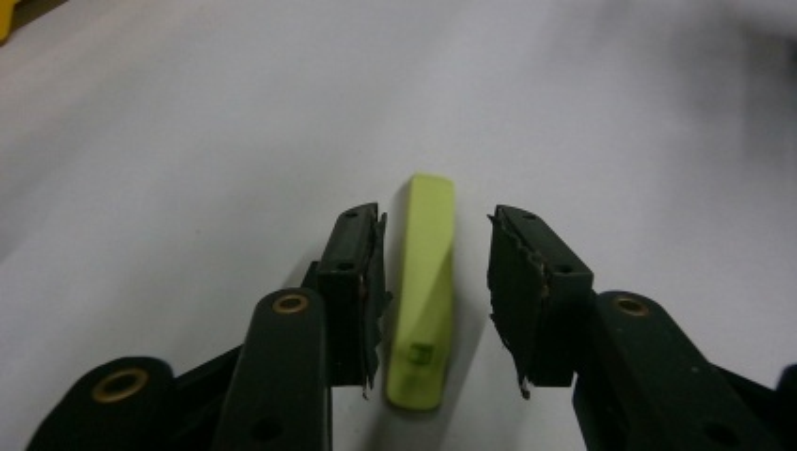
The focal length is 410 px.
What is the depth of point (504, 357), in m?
0.107
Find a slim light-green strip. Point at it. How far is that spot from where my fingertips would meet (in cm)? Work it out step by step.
Where the fingertips would meet: pixel (435, 249), depth ≈ 11.2 cm
Slim light-green strip: pixel (421, 341), depth ≈ 9.6 cm
Ahead = object depth − fingertip depth = 9.6 − 11.2 = -1.6 cm
Right of the fingertips ≈ -0.5 cm
Down from the fingertips ≈ 2.1 cm
Distance = √(ahead² + right² + down²) = √((-1.6)² + (-0.5)² + 2.1²) = 2.7 cm
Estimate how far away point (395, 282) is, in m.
0.109
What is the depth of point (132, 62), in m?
0.138
